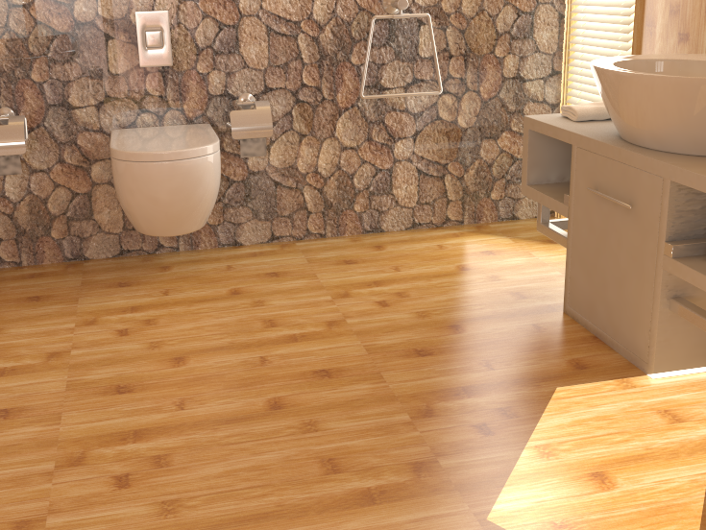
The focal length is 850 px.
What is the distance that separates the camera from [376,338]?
100 inches

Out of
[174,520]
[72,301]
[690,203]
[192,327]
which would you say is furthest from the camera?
[72,301]

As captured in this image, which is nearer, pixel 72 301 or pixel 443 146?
pixel 72 301

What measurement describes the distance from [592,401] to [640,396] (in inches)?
5.1

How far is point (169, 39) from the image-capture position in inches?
121

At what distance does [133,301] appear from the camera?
286 centimetres

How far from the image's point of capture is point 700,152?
2.16 m

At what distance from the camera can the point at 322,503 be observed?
1.76 meters

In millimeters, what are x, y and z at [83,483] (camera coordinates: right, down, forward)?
(-583, 472, 1838)

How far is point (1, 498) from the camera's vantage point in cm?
179

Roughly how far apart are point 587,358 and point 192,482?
115 centimetres

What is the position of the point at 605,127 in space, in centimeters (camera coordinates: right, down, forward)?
(76, -42, 259)

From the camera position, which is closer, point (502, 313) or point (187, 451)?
point (187, 451)

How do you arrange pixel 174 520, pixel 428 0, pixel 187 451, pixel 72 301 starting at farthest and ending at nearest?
pixel 428 0 → pixel 72 301 → pixel 187 451 → pixel 174 520

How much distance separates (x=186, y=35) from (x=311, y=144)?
25.0 inches

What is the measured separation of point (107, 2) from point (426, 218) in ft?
4.97

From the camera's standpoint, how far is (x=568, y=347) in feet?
8.10

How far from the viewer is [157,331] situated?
8.57ft

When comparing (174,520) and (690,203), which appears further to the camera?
(690,203)

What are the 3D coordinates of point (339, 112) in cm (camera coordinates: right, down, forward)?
(-5, -60, 332)

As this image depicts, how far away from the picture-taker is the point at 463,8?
3.32m

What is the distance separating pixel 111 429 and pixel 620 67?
1.73m

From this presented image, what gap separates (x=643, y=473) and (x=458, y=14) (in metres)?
2.05
